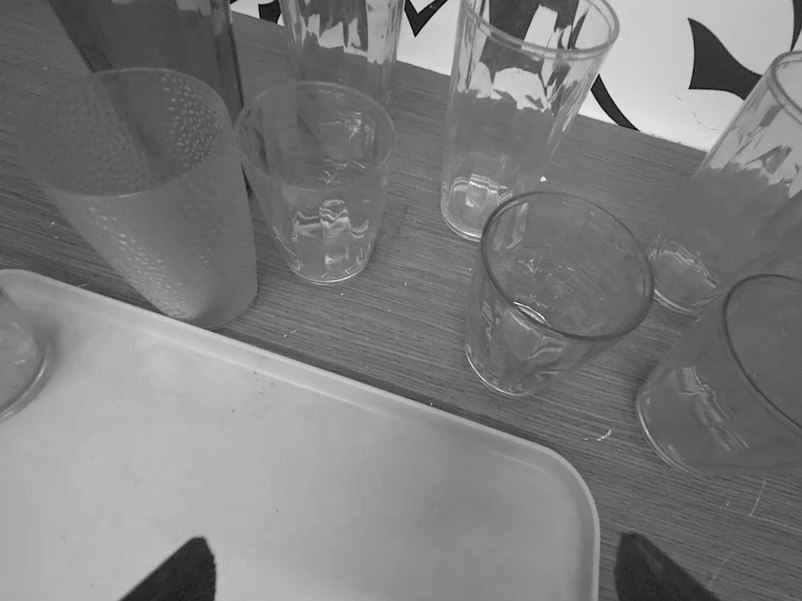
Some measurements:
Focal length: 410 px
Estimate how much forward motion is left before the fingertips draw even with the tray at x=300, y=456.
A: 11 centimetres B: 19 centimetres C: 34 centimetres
A: 11 centimetres
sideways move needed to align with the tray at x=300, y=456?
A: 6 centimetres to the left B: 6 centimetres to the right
A: 6 centimetres to the left
